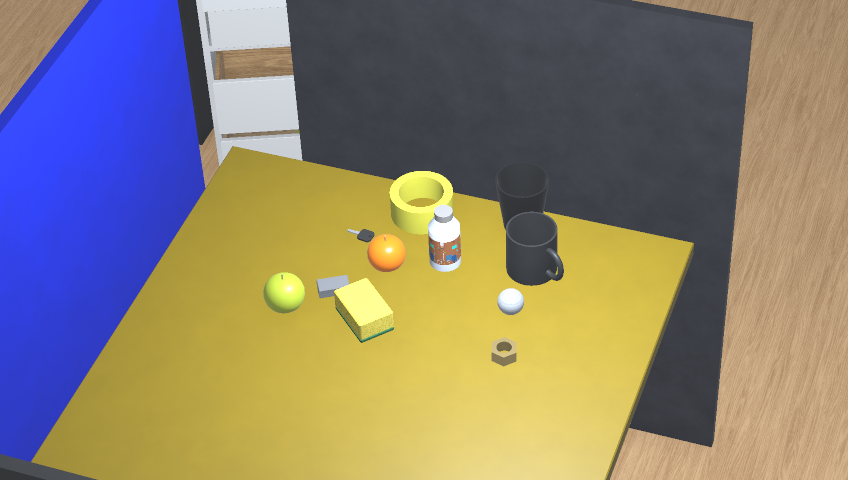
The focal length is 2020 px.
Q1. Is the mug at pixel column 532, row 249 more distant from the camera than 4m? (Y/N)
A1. N

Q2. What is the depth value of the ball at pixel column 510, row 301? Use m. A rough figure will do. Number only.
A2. 3.2

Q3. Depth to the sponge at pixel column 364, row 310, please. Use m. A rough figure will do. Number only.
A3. 3.2

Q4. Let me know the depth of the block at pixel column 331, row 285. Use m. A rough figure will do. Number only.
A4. 3.3

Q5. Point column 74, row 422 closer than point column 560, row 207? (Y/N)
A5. Y

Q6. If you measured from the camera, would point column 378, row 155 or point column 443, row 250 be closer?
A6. point column 443, row 250

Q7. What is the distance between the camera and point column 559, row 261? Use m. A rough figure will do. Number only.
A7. 3.2

